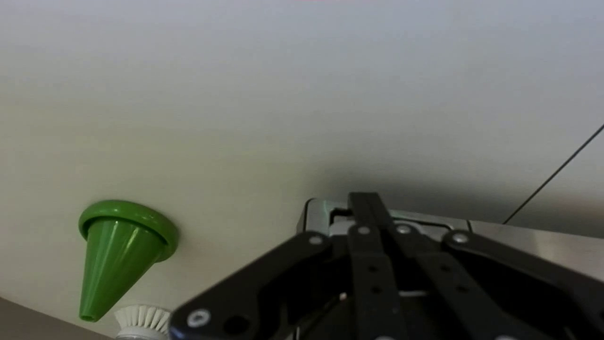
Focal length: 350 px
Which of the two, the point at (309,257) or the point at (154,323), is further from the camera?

the point at (154,323)

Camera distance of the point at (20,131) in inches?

8 in

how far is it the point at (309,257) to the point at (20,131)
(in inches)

8 in

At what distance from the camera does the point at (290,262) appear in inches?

4 in

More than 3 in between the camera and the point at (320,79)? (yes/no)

yes

